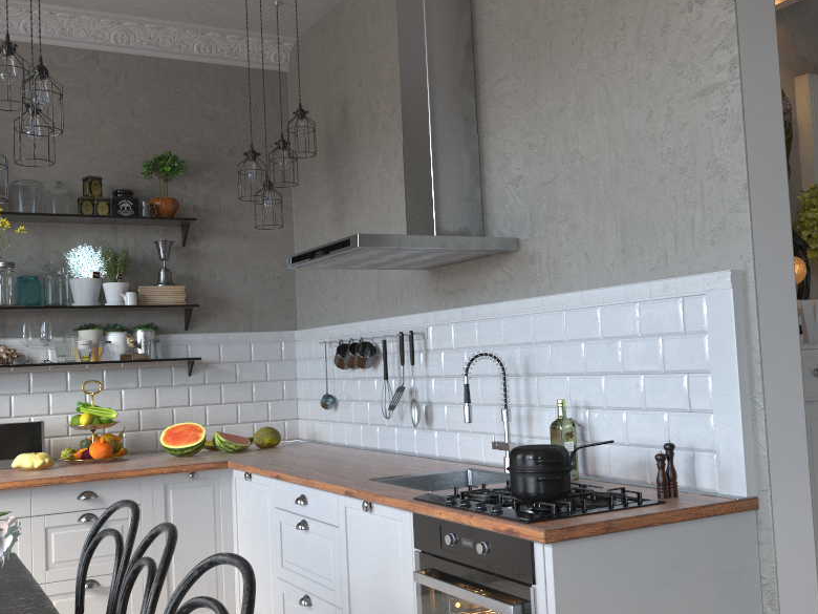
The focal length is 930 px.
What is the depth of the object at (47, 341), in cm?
486.1
